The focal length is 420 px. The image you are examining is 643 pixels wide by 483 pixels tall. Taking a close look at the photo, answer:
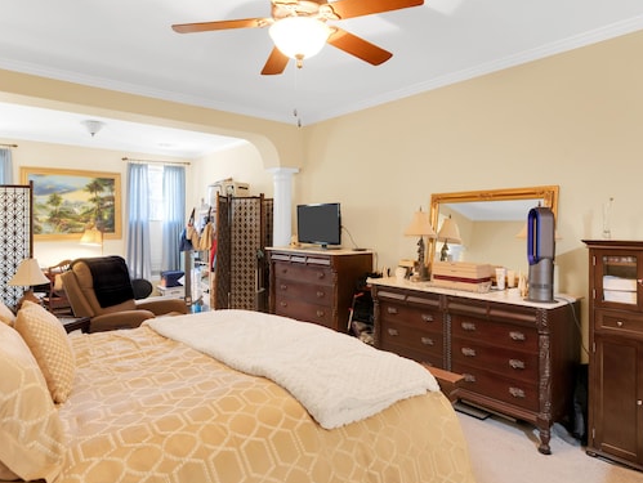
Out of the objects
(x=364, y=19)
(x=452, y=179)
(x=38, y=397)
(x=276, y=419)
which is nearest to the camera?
(x=38, y=397)

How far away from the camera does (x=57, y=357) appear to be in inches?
58.5

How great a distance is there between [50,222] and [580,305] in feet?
21.4

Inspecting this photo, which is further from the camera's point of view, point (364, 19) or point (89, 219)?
point (89, 219)

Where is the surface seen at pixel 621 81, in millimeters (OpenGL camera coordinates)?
(1920, 1033, -2844)

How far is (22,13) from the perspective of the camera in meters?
2.37

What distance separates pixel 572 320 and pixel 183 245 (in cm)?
514

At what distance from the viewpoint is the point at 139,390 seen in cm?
147

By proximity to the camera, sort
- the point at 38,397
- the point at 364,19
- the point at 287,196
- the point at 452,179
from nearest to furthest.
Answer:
1. the point at 38,397
2. the point at 364,19
3. the point at 452,179
4. the point at 287,196

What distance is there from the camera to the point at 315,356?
181 cm

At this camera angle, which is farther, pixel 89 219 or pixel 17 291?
pixel 89 219

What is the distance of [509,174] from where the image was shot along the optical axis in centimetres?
336

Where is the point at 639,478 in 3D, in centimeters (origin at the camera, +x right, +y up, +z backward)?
(170, -128, -243)

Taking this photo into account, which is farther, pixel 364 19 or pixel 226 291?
pixel 226 291

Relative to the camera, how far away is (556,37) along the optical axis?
2.95 m

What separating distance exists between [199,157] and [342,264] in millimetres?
4453

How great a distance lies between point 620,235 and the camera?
2.86 meters

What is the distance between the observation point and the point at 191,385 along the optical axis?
150cm

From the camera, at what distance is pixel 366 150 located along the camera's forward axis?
14.2 feet

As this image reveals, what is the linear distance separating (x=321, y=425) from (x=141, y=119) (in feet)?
11.6

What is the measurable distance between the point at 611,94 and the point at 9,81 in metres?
4.35

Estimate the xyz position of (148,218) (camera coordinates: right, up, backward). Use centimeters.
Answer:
(-295, 40, -684)

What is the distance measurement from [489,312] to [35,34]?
3.57 m
